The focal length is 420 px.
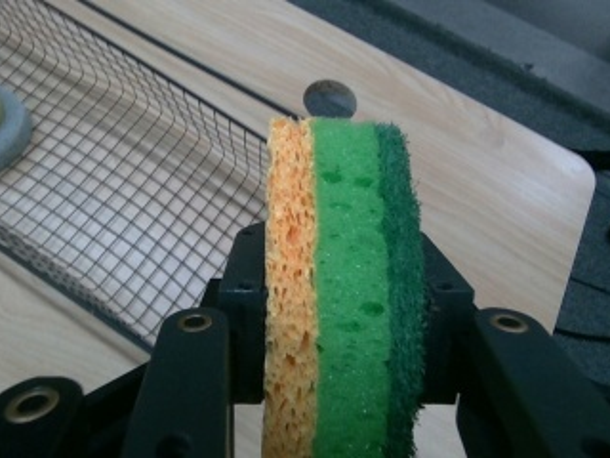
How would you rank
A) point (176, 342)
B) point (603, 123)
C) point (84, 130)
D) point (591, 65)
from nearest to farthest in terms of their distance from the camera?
1. point (176, 342)
2. point (84, 130)
3. point (603, 123)
4. point (591, 65)

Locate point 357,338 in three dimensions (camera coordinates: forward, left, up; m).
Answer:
(0.068, -0.009, -0.018)

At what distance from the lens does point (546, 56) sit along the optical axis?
131.3 centimetres

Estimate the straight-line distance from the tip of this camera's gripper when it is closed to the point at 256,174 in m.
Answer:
0.24

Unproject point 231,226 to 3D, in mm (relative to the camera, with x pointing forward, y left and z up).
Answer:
(321, 57, 2)

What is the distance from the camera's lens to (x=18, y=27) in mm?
359

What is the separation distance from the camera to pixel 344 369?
0.223 ft

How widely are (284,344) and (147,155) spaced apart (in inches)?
11.86

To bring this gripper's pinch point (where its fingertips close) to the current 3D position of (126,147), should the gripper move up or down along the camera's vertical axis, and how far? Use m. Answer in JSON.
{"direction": "up", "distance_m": 0.072}

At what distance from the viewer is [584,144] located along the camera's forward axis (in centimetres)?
119.9

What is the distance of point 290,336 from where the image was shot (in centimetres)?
7.0

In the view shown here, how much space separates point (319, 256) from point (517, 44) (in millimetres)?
1531

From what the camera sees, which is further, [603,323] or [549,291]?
[603,323]

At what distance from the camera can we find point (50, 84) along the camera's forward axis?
34.4 centimetres

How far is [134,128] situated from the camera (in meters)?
0.34

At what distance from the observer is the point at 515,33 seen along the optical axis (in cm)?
133.8

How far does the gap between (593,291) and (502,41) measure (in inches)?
31.49

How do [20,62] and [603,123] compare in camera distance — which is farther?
[603,123]

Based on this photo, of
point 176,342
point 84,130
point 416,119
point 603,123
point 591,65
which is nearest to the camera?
point 176,342

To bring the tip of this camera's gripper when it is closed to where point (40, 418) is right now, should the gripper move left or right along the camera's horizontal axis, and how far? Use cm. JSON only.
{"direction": "left", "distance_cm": 4.0}

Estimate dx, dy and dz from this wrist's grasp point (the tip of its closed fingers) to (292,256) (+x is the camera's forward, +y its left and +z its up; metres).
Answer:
(-0.039, 0.008, 0.002)

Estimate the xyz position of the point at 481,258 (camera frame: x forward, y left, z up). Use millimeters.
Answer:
(344, -144, -24)

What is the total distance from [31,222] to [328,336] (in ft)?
1.02

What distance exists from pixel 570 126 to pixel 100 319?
53.45 inches

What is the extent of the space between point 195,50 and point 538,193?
33.9 cm

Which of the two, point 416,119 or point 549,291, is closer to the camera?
point 549,291

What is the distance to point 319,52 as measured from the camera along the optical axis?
1.313 ft
